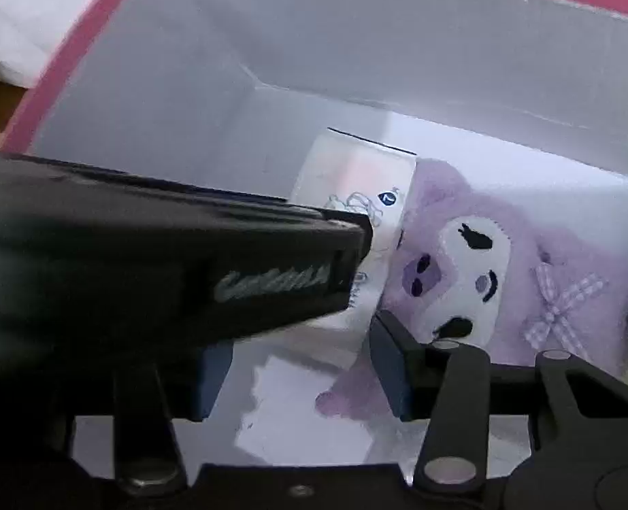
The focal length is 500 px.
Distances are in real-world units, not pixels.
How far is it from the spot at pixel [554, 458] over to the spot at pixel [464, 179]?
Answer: 14.0cm
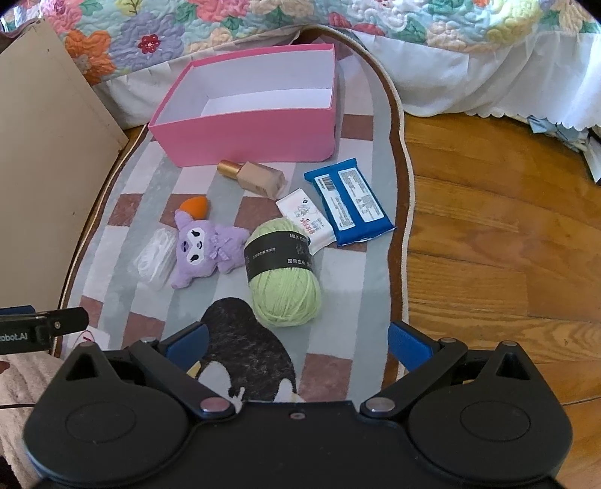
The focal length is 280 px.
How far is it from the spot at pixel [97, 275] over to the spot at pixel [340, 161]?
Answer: 45.8cm
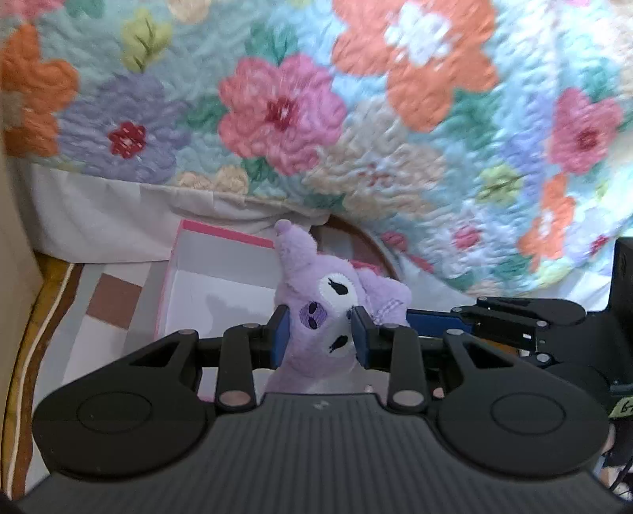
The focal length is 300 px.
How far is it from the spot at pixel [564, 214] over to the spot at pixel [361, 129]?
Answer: 38.9cm
